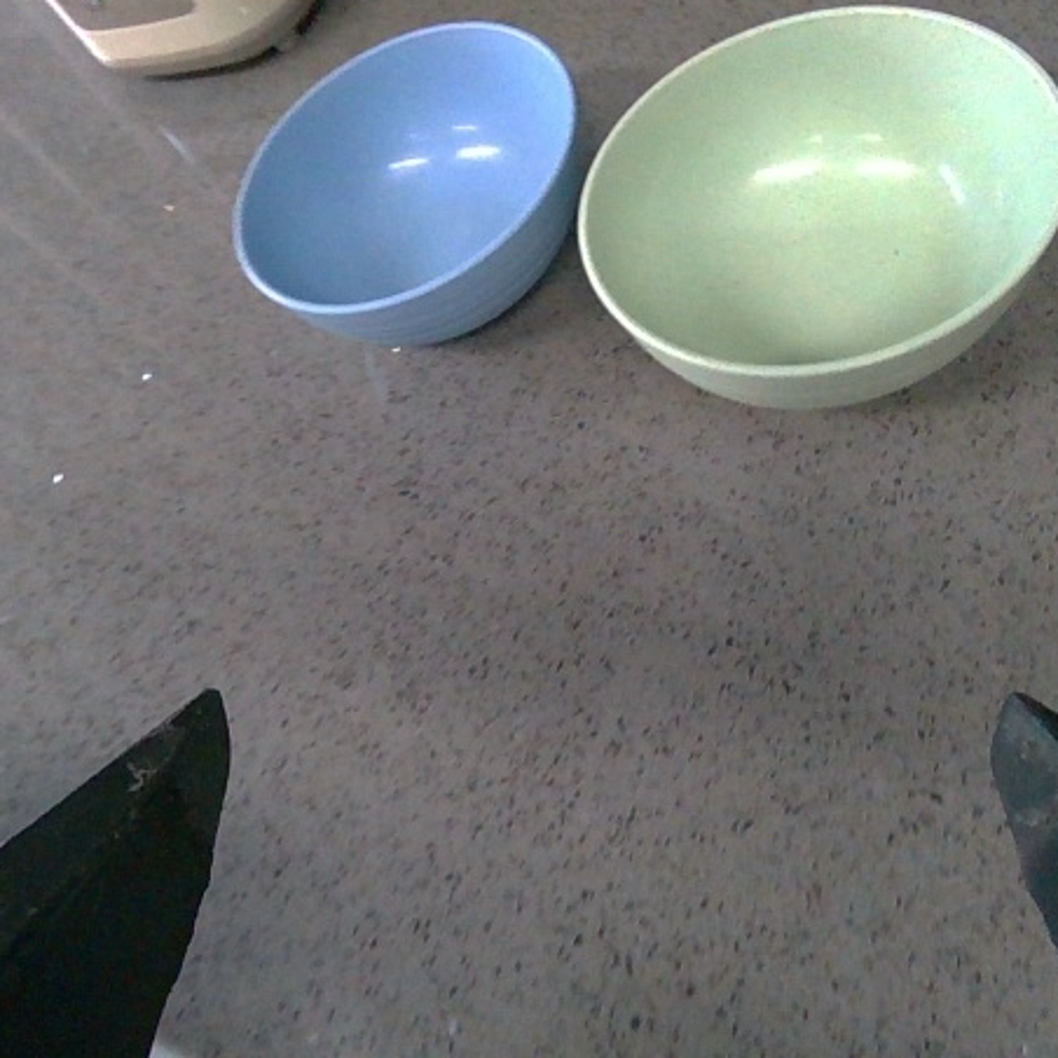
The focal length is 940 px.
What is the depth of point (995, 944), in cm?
21.7
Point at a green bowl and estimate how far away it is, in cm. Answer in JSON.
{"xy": [827, 202], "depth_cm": 31.5}
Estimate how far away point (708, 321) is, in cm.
31.3
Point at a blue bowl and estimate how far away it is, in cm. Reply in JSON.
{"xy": [406, 202], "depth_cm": 38.4}
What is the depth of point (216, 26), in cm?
46.5
